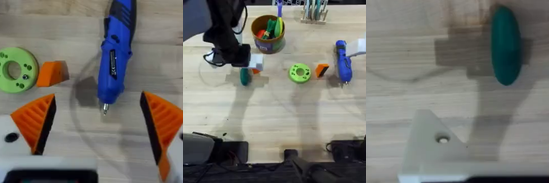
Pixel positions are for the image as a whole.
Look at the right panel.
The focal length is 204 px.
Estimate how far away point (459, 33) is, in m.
0.239
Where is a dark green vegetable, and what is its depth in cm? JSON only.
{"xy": [505, 44], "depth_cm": 21.1}
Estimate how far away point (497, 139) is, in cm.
31.9
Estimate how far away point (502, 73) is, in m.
0.228
